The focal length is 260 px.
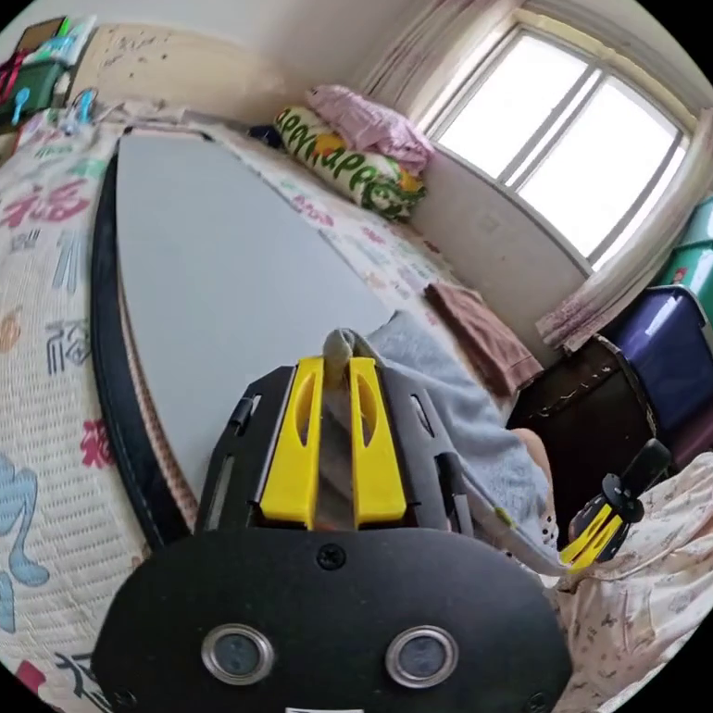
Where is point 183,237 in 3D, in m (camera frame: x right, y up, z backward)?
(-0.267, 0.187, -0.324)

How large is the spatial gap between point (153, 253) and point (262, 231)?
0.759 ft

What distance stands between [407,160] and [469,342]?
114.1 centimetres

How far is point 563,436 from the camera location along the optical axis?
2.156 ft

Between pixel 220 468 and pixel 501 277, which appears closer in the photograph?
pixel 220 468

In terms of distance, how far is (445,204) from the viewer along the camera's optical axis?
136.4 cm

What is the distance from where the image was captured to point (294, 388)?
0.099 meters

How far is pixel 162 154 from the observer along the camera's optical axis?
490mm

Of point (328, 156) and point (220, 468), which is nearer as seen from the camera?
point (220, 468)

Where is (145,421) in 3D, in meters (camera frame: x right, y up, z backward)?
(-0.179, -0.057, -0.173)

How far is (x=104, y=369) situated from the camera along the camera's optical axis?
0.170 meters

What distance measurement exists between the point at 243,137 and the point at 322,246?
133.8 centimetres

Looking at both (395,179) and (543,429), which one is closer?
(543,429)

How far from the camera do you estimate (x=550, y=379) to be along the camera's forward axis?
980 millimetres

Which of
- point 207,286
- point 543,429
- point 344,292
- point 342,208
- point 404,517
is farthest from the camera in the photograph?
point 342,208

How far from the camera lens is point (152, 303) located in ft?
0.766

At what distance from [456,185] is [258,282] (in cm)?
149.1

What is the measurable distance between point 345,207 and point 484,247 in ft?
2.721

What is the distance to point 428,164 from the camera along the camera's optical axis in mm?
1311

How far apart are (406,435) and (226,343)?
24.4cm

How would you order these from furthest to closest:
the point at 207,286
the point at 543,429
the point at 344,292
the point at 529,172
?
the point at 529,172
the point at 543,429
the point at 344,292
the point at 207,286

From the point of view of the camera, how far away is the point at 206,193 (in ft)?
1.487

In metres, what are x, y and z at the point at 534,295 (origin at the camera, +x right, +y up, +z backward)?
(0.955, 0.316, -1.189)
